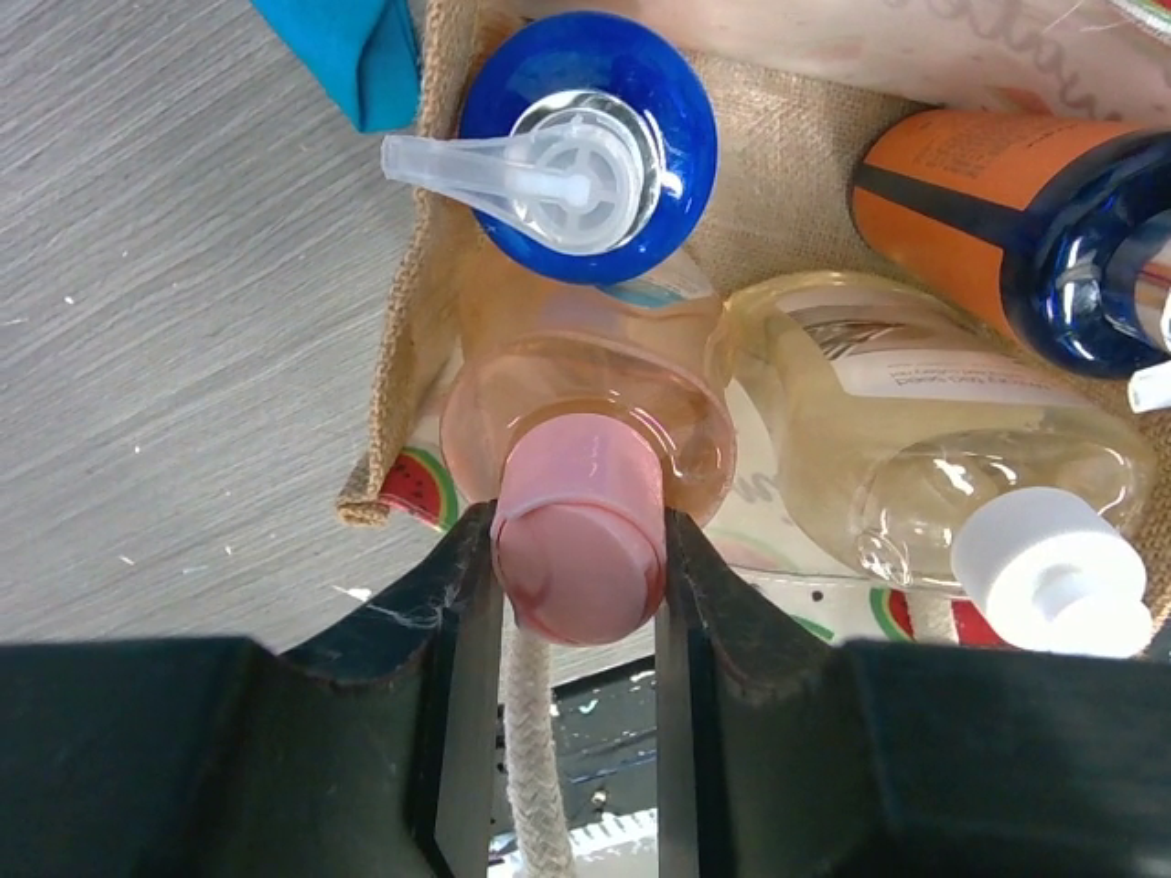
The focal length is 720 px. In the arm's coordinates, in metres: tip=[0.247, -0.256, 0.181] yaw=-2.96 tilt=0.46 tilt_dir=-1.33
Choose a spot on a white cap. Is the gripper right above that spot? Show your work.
White cap: pixel (1051, 575)
Spot straight below the gripper: (591, 315)
Error right in the image: about 0.094 m
Error up in the image: about -0.003 m
Image right, in the arm's axes = (cos(yaw), sin(yaw)) = (cos(-2.96), sin(-2.96)) = (-0.984, -0.181)
Image up, in the arm's axes = (-sin(yaw), cos(yaw)) = (0.181, -0.984)
Move = error right * image right + error up * image up = 0.094 * (-0.984, -0.181) + (-0.003) * (0.181, -0.984) = (-0.093, -0.014) m
New position = tip + move = (0.247, -0.256) + (-0.093, -0.014) = (0.154, -0.270) m
Distance to move = sqrt((-0.093)^2 + (-0.014)^2) = 0.094 m
Lined up (within 0.02 m)? 0.094 >= 0.02, so no
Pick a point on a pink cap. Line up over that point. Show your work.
Pink cap: pixel (579, 535)
Spot straight below the gripper: (591, 315)
Error right in the image: about 0.002 m
Error up in the image: about 0.018 m (measured in the arm's xy plane; from this camera angle, the point appears below the landing spot)
Image right, in the arm's axes = (cos(yaw), sin(yaw)) = (cos(-2.96), sin(-2.96)) = (-0.984, -0.181)
Image up, in the arm's axes = (-sin(yaw), cos(yaw)) = (0.181, -0.984)
Move = error right * image right + error up * image up = 0.002 * (-0.984, -0.181) + 0.018 * (0.181, -0.984) = (0.001, -0.018) m
New position = tip + move = (0.247, -0.256) + (0.001, -0.018) = (0.248, -0.274) m
Distance to move = sqrt(0.001^2 + (-0.018)^2) = 0.018 m
Lined up to begin with (within 0.02 m)? 0.018 < 0.02, so yes
